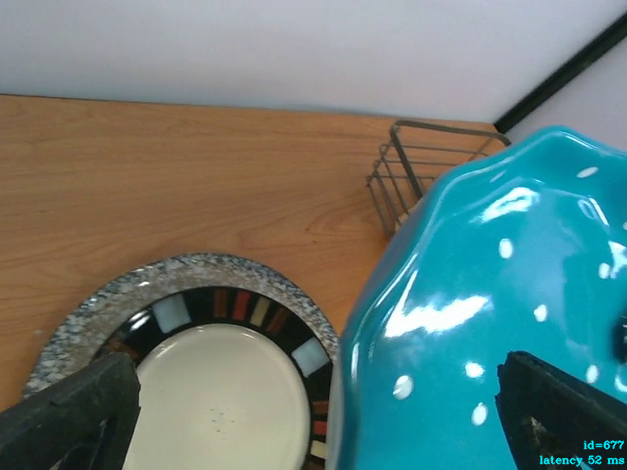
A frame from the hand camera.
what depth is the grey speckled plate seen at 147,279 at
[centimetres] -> about 34.3 cm
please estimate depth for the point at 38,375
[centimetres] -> about 27.5 cm
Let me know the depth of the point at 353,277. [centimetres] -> about 47.6 cm
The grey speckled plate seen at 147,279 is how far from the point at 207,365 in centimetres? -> about 9.4 cm
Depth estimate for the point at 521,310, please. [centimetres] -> about 14.7 cm
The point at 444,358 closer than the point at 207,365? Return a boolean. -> true
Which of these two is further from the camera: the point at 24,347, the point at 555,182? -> the point at 24,347
